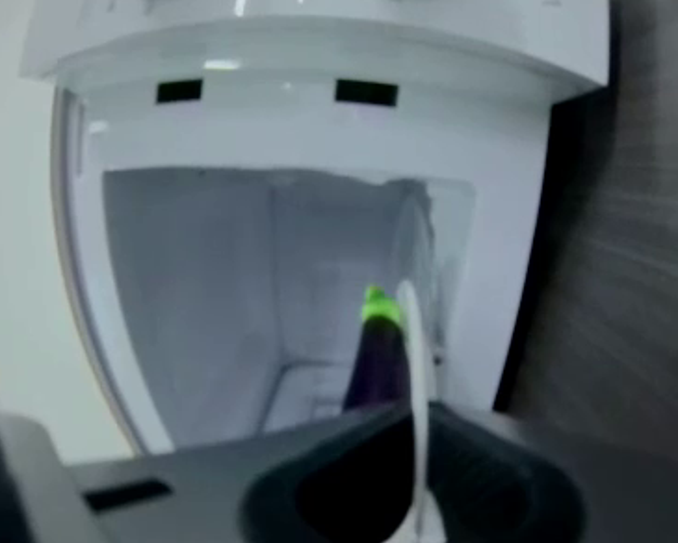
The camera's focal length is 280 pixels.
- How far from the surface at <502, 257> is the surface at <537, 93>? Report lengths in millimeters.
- roughly 72 mm
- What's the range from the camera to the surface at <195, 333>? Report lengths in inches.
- roughly 8.5 in
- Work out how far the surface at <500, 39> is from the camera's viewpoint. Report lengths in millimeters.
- roughly 60 mm
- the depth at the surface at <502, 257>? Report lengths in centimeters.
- roughly 11.0 cm
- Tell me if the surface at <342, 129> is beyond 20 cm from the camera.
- nope
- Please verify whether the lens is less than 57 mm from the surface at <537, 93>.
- nope
